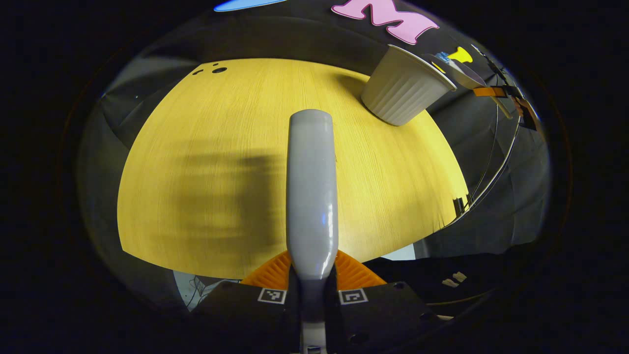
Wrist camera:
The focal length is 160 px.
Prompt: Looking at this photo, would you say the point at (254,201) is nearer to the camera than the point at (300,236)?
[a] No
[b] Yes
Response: [a]

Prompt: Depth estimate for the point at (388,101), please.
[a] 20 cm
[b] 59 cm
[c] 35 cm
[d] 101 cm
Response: [c]

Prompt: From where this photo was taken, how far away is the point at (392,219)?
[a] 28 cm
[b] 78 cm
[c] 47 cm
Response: [a]

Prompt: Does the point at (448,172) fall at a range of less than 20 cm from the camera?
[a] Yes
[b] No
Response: [b]

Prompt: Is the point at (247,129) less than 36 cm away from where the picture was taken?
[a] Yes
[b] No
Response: [a]

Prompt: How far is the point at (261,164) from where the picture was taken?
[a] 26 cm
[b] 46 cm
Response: [a]

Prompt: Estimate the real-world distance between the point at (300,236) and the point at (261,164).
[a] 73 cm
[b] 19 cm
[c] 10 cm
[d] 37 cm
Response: [b]

